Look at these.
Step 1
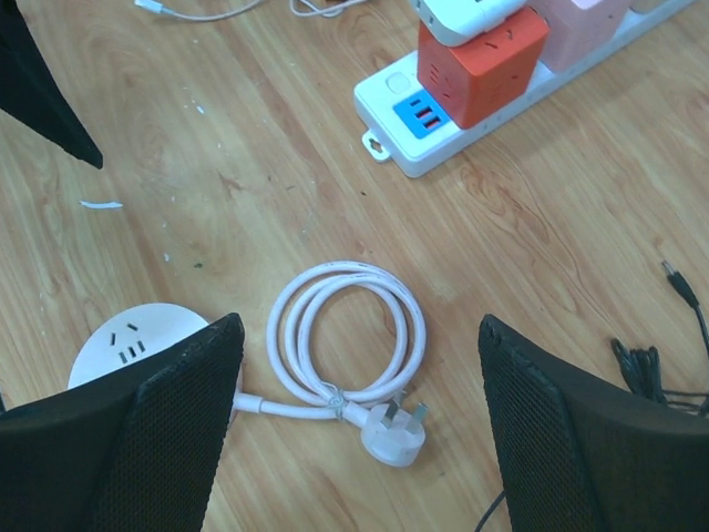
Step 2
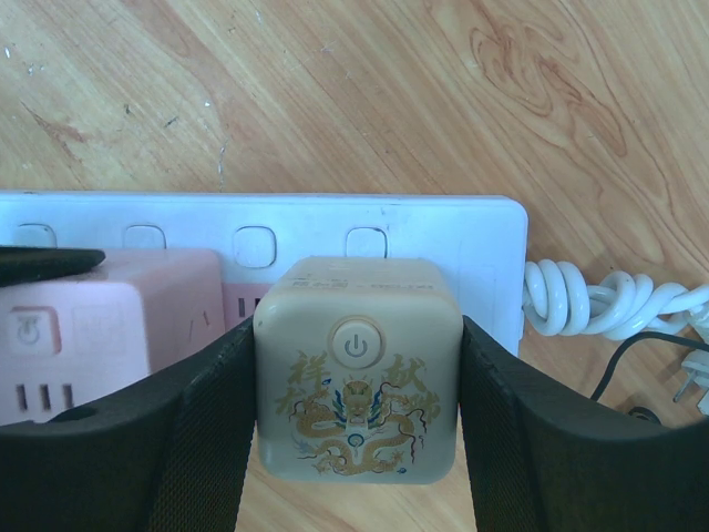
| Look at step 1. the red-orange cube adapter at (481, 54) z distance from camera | 27.8 cm. |
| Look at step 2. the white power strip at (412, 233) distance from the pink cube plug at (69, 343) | 11.1 cm. |
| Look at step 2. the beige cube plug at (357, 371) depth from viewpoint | 12.2 cm. |
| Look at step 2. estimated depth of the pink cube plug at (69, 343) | 12.7 cm. |
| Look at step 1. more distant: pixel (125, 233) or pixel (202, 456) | Pixel (125, 233). |
